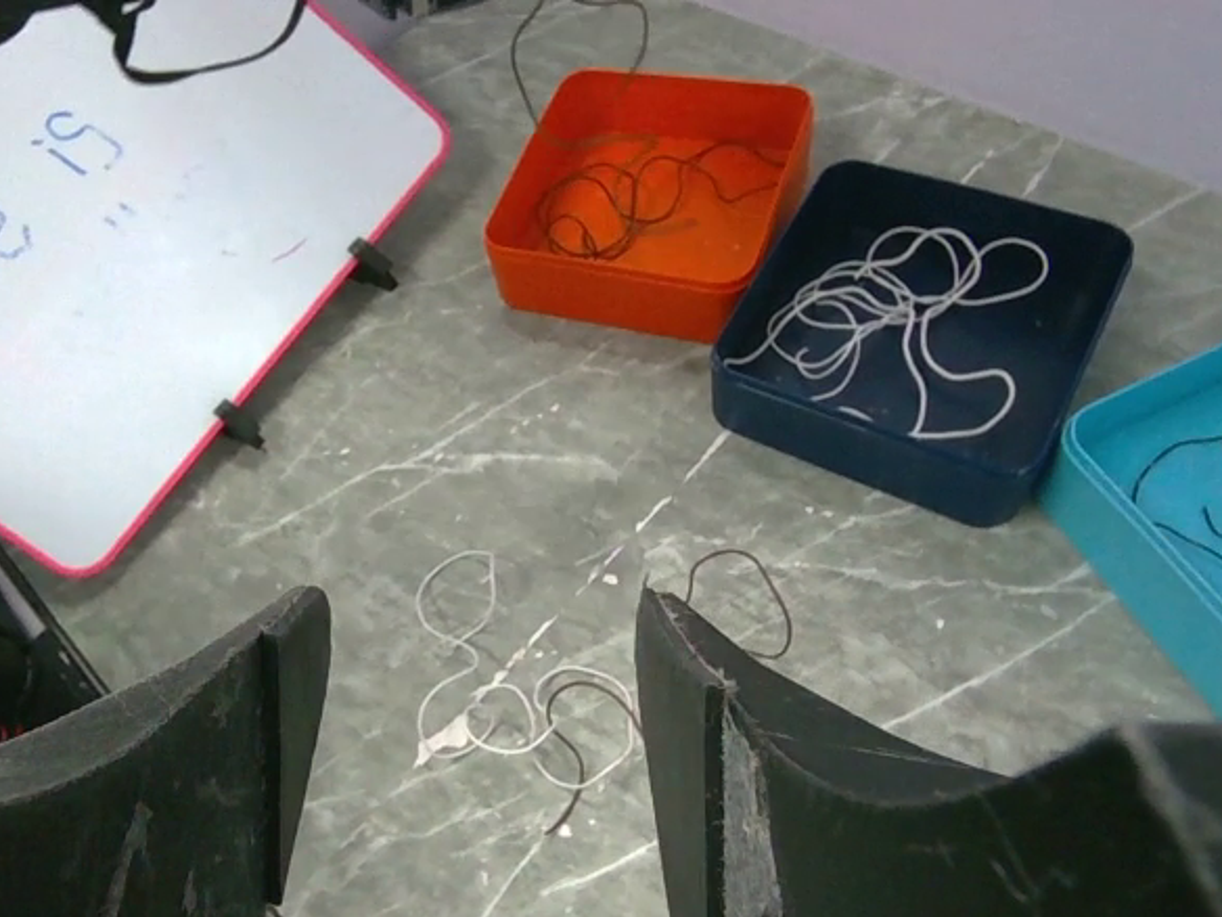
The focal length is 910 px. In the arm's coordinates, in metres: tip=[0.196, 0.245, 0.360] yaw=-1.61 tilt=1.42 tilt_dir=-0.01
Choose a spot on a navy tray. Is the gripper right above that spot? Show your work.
Navy tray: at (971, 480)
Spot straight below the gripper: (643, 899)
Offset right in the picture ≈ 0.187 m
Offset up in the picture ≈ 0.188 m
Picture right, in the arm's axes = (cos(yaw), sin(yaw)) = (cos(-1.61), sin(-1.61)) = (-0.039, -0.999)
Picture up, in the arm's axes = (-sin(yaw), cos(yaw)) = (0.999, -0.039)
Move = offset right * picture right + offset up * picture up = 0.187 * (-0.039, -0.999) + 0.188 * (0.999, -0.039) = (0.181, -0.194) m
Target = tip + move = (0.196, 0.245) + (0.181, -0.194) = (0.377, 0.051) m
Distance to move = sqrt(0.181^2 + (-0.194)^2) = 0.265 m
Lined up (within 0.02 m)? 0.265 >= 0.02, so no
